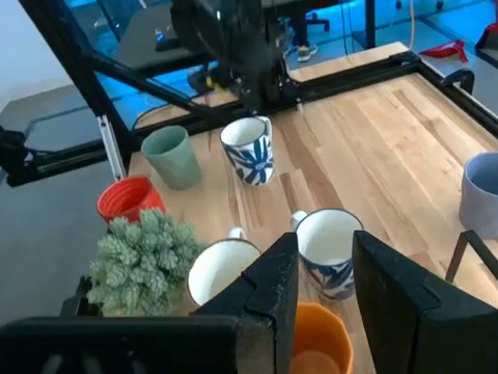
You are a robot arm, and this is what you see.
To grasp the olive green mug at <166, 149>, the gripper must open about 7.9 cm.
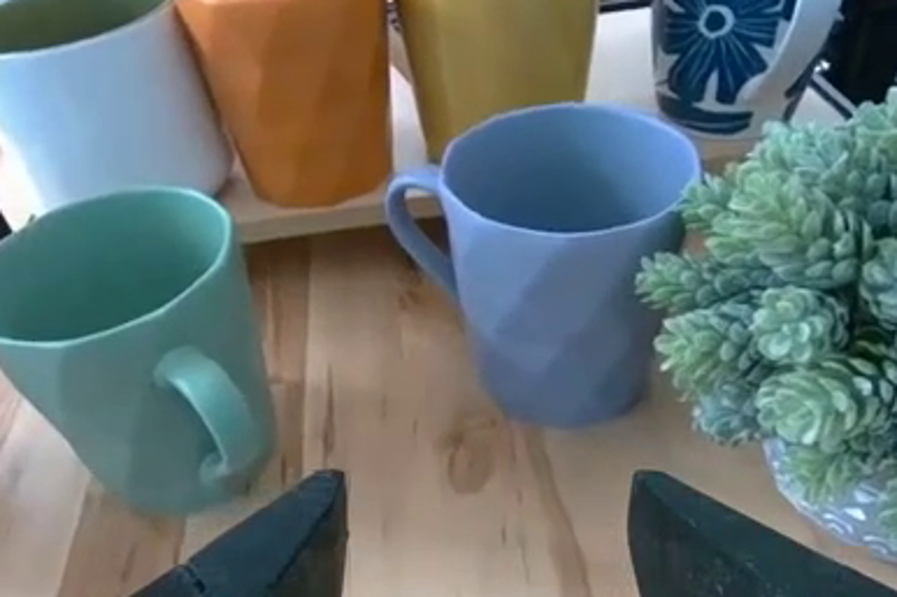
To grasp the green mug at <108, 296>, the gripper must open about 7.7 cm.
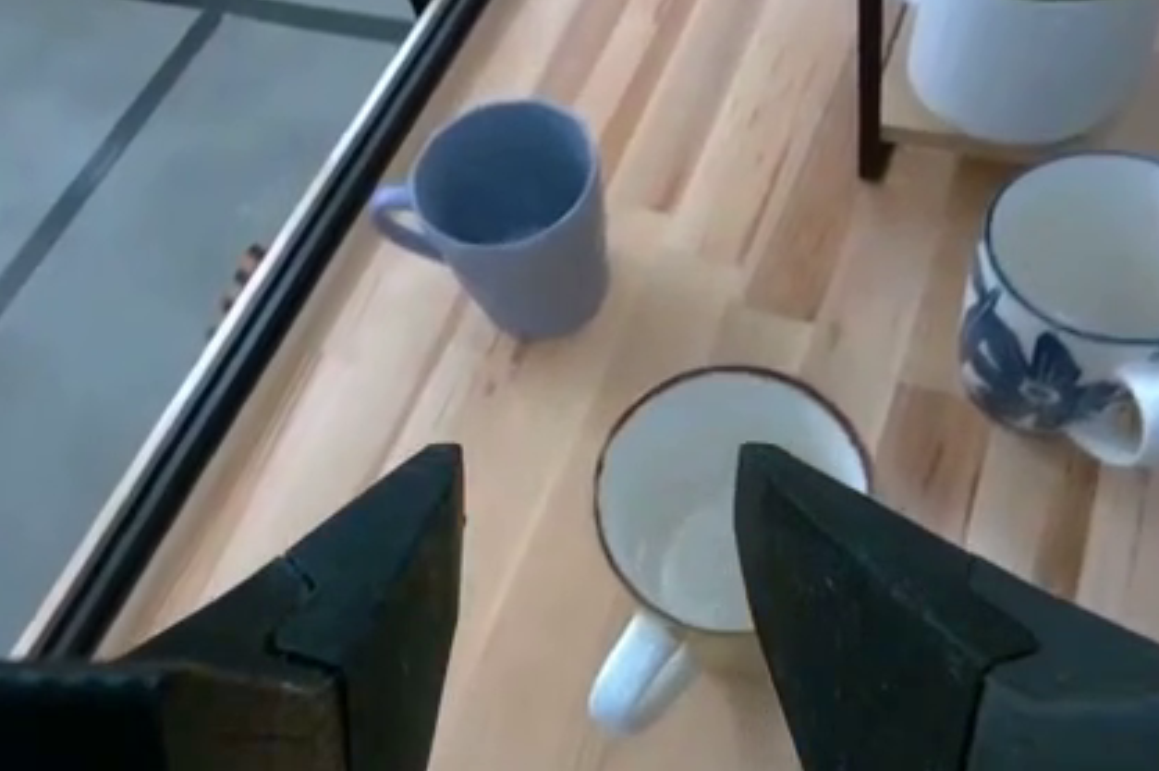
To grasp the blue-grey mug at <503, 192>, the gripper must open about 11.7 cm.
